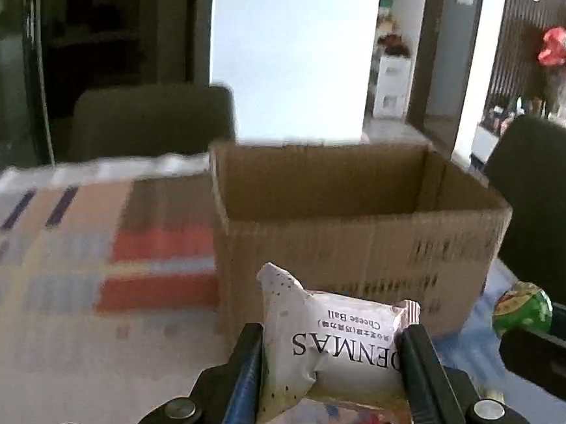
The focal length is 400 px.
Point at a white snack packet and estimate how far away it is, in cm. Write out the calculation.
Location: (329, 344)
Endpoints: (264, 342), (397, 351)
Apparent size = √((397 − 264)² + (351 − 342)²) = 133 px
Actual size ≈ 3.8 cm
Distance from the camera = focal length × actual size ÷ apparent size = 400 × 3.8 ÷ 133 = 11.4 cm
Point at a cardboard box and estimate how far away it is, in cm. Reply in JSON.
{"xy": [387, 221], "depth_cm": 27.2}
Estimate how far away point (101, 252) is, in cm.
44.0
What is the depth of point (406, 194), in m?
0.444
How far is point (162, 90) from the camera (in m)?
0.759
